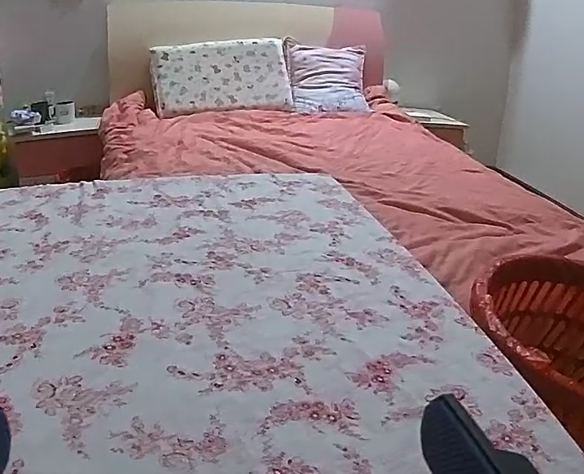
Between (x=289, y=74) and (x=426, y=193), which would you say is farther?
(x=289, y=74)

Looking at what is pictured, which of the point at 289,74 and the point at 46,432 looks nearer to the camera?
the point at 46,432

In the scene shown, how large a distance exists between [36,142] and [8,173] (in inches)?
10.77

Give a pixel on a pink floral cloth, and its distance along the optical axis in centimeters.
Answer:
(59, 340), 34.2 centimeters

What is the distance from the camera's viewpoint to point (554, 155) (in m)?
2.865

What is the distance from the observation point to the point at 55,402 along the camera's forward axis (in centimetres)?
28.4

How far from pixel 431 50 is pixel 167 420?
300.6cm

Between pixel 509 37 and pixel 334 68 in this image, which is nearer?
pixel 334 68

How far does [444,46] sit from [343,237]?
276.0cm

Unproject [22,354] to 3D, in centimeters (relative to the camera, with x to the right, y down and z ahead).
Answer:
(-19.5, 8.5, 32.0)

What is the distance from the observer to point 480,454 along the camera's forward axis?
9.1cm

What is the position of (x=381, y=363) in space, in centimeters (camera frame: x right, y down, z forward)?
(6.7, 9.1, 35.7)

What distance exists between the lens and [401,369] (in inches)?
13.90

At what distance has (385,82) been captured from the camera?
2.742 meters

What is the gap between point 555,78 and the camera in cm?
275.8

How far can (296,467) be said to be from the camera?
26.5 cm

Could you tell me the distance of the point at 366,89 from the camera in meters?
2.643

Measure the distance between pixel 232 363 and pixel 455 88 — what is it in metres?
3.078
